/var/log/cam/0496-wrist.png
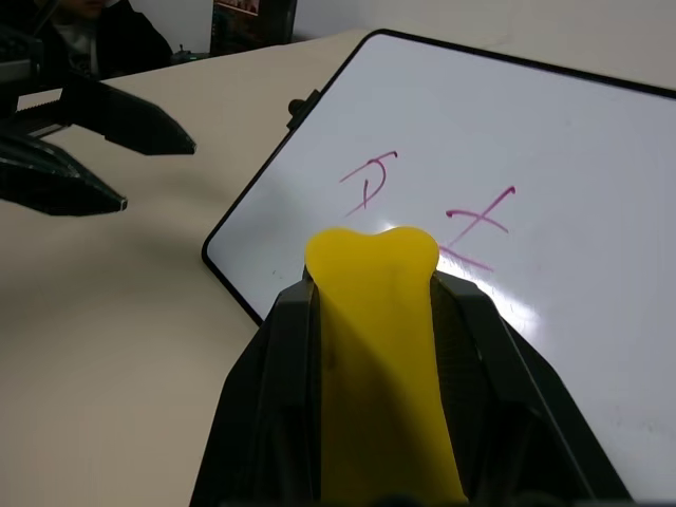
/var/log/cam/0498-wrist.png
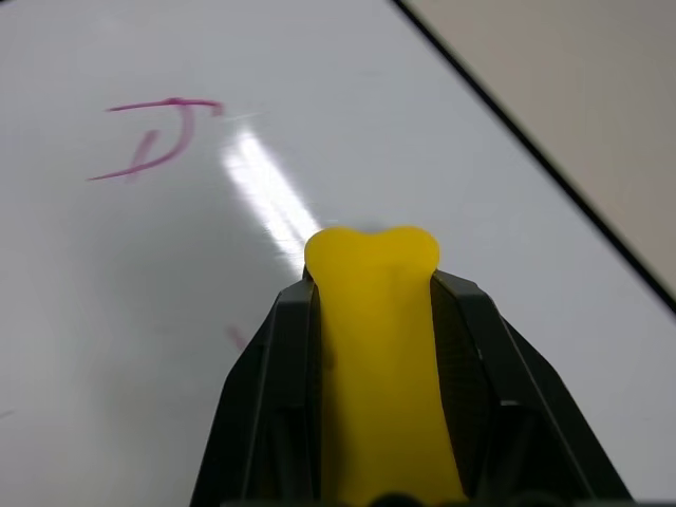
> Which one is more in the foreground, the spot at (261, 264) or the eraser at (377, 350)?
the eraser at (377, 350)
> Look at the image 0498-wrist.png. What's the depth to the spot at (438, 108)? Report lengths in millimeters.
145 mm
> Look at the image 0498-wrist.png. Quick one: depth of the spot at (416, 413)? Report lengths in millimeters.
87 mm
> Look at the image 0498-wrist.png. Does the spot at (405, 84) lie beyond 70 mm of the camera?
yep
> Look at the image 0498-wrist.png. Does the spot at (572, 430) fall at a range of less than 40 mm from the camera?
nope
